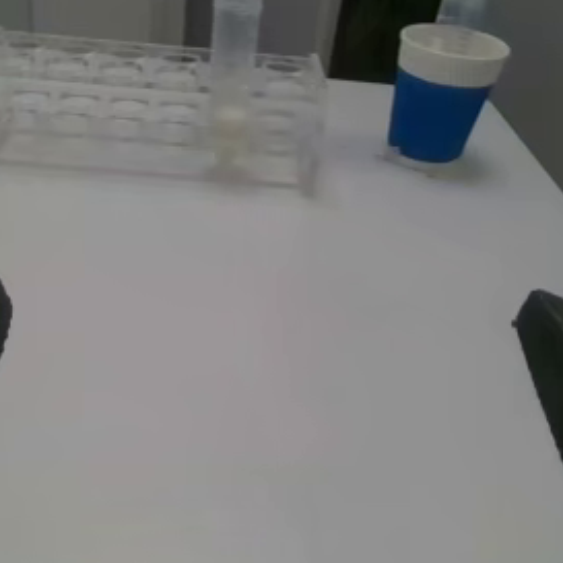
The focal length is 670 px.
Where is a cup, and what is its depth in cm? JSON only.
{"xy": [452, 56], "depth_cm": 45.4}
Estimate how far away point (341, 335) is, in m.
0.359
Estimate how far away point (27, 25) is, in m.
1.330
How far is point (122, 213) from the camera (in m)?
0.434
